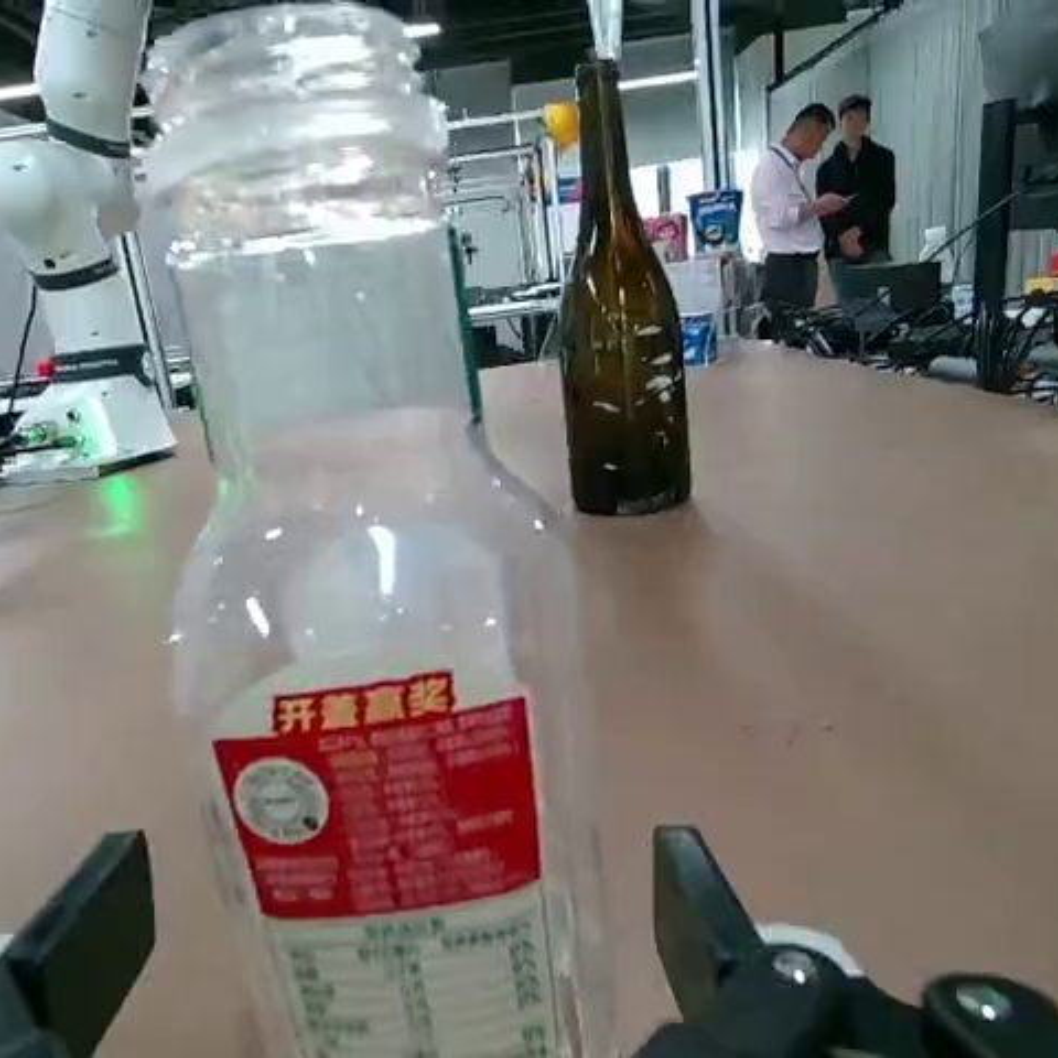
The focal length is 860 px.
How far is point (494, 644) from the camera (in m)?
0.11
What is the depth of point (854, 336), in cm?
129.8
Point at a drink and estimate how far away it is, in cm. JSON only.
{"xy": [378, 693], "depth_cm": 10.8}
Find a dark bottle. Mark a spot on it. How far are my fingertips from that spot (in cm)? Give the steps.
Where the fingertips would meet: at (410, 832), depth ≈ 15.6 cm
Dark bottle: at (622, 362), depth ≈ 56.6 cm
Ahead = object depth - fingertip depth = 56.6 - 15.6 = 41.0 cm
Right of the fingertips ≈ 11.8 cm
Down from the fingertips ≈ -16.8 cm
Distance = √(ahead² + right² + down²) = √(41.0² + 11.8² + (-16.8)²) = 45.9 cm
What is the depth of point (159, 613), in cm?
52.2
